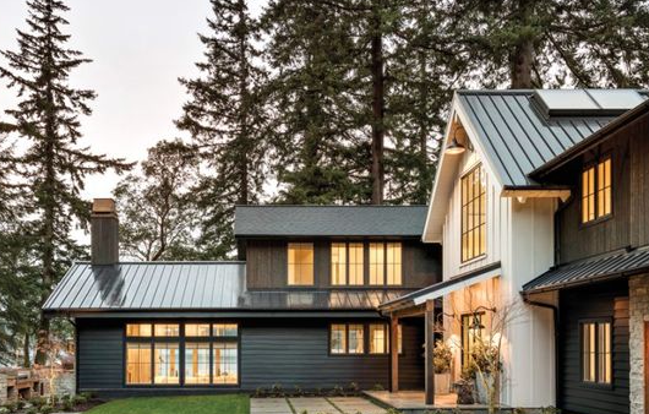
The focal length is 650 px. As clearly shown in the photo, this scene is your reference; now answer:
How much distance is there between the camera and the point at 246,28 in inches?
1154

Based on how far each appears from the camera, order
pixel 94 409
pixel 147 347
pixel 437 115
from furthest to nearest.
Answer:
pixel 437 115, pixel 147 347, pixel 94 409

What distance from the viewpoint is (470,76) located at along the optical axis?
2265cm

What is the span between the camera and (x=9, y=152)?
2610 centimetres

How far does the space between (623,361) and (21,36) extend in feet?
82.9

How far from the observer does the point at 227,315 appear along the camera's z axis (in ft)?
54.6

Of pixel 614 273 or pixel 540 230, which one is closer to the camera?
pixel 614 273

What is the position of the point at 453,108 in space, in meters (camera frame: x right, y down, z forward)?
(2.90, -2.22, 15.04)

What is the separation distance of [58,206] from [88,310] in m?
11.7

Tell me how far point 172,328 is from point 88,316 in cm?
217

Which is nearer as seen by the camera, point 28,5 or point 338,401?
point 338,401

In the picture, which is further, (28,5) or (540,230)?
(28,5)

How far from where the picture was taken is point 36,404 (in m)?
14.4

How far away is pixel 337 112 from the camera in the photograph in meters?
25.4

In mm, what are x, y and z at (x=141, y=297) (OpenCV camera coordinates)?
(-4880, 2399, 17026)

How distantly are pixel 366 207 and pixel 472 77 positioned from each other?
23.0 ft

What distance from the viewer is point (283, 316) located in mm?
16754

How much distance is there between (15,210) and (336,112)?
13.7 meters

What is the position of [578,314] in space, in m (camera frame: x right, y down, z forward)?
(4.39, 1.86, 11.62)

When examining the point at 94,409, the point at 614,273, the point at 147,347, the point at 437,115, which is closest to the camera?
the point at 614,273

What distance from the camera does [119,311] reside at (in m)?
16.2

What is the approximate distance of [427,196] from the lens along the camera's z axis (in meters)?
24.9

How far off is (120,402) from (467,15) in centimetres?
1566
